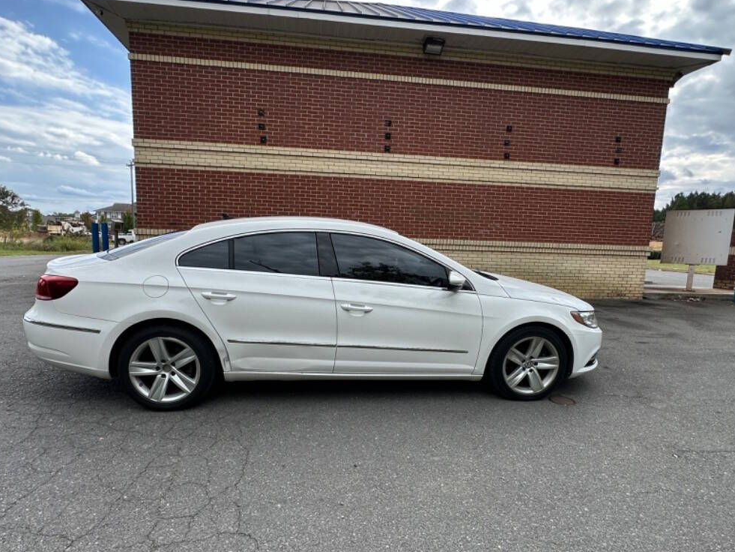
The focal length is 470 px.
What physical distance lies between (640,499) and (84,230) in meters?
61.5

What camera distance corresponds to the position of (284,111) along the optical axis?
891 centimetres

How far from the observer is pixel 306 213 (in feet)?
29.9

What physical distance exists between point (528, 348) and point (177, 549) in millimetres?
3161

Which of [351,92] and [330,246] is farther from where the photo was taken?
[351,92]

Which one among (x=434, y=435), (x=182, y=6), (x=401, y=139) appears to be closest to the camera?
(x=434, y=435)

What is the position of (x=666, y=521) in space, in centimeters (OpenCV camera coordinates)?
(158, 130, 244)

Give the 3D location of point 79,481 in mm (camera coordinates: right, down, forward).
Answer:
(-1649, 1179, 2564)

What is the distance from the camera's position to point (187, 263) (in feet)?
12.1

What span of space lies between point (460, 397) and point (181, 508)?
8.33ft

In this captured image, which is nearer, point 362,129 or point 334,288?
point 334,288

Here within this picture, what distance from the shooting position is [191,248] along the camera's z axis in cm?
373

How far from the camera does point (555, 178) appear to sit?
32.1ft

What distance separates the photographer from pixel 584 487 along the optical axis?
274 cm

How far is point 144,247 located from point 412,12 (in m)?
8.45

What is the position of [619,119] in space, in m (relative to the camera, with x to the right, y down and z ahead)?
(5.16, -3.19, 9.90)

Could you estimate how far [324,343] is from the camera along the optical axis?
3755mm

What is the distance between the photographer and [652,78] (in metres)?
9.82

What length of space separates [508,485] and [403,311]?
1.57 m

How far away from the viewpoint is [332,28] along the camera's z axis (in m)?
8.47

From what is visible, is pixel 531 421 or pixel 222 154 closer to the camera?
pixel 531 421

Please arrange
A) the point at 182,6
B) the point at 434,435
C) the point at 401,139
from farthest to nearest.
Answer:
the point at 401,139 > the point at 182,6 > the point at 434,435

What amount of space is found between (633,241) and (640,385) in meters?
6.42
